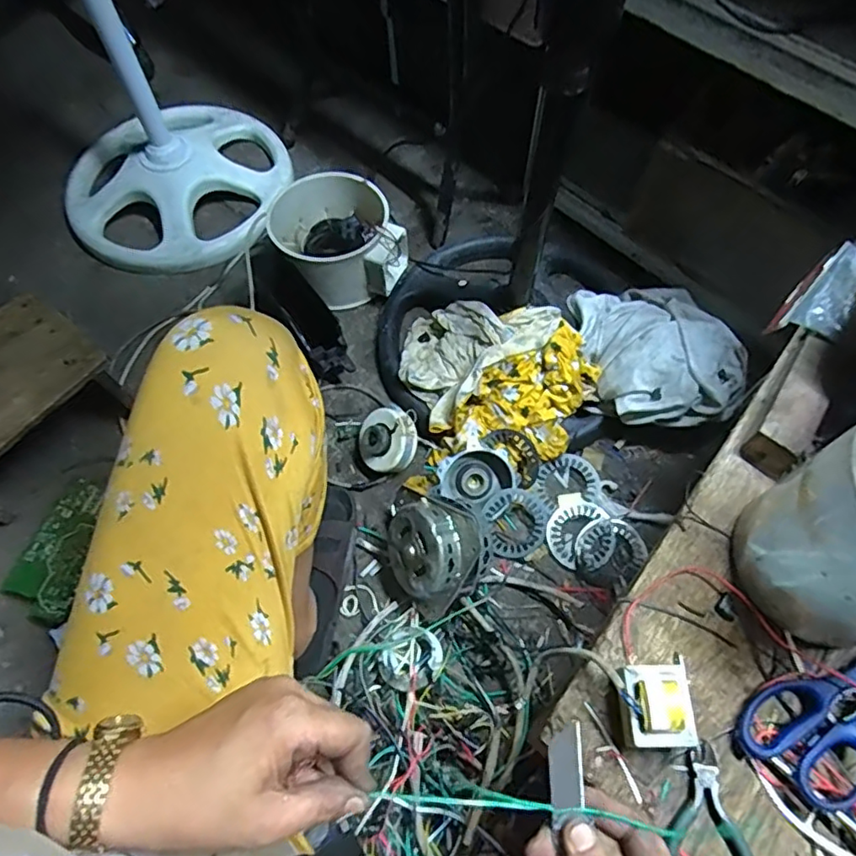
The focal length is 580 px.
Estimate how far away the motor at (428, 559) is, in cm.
72.5
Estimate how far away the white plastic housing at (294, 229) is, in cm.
97.6
